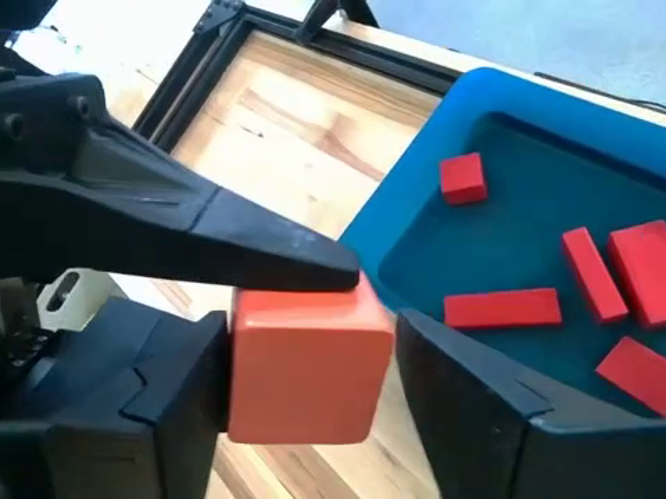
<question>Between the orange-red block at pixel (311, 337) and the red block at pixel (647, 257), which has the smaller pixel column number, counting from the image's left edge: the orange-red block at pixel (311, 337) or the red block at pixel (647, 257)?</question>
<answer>The orange-red block</answer>
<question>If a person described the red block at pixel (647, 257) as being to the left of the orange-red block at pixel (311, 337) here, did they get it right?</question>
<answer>No</answer>
